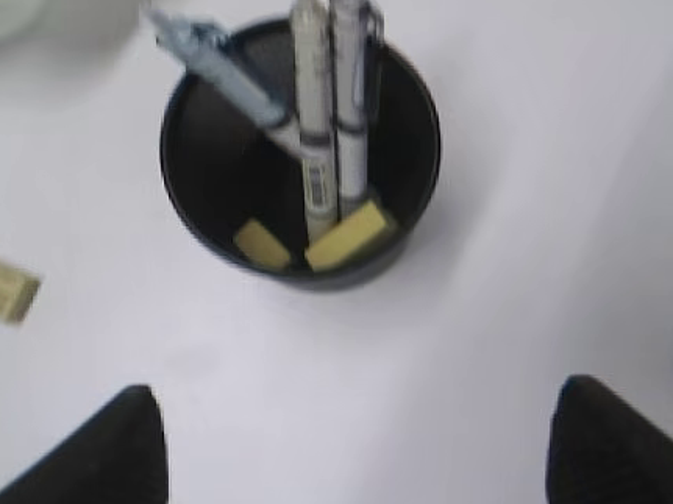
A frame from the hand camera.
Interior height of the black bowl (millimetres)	88
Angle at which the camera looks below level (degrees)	81
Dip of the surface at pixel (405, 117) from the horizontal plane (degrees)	76
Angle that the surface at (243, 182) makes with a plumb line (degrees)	11
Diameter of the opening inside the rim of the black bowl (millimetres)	74
